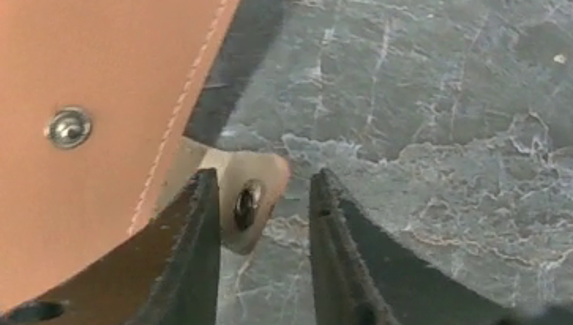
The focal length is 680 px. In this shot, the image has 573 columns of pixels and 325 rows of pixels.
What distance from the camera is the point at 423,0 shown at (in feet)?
0.582

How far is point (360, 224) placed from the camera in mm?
109

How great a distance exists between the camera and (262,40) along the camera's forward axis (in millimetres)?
174

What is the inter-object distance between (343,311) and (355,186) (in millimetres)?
92

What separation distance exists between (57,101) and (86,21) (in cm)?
1.6

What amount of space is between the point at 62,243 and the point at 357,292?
0.248 feet

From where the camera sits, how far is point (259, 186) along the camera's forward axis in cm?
17.1

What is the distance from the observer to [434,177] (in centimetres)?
18.0

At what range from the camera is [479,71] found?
180 millimetres

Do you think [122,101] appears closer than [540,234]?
Yes

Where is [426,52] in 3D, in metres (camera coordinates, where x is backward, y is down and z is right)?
(-0.178, -0.029, 0.037)

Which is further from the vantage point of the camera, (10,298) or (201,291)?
(10,298)

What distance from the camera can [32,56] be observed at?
0.121 m

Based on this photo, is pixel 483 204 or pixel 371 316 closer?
pixel 371 316

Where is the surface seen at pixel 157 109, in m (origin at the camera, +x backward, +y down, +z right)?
(-0.135, -0.011, -0.026)

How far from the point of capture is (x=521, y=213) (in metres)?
0.182

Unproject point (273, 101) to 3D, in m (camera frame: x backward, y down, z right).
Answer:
(-0.175, -0.016, -0.003)

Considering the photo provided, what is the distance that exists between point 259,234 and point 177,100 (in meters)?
0.051

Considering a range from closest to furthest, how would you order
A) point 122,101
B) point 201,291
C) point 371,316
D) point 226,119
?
point 371,316 < point 201,291 < point 122,101 < point 226,119

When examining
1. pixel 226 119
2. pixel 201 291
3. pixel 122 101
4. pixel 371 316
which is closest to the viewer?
pixel 371 316

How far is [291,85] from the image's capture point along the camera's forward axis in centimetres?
17.5

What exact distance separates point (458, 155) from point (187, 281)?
0.351ft
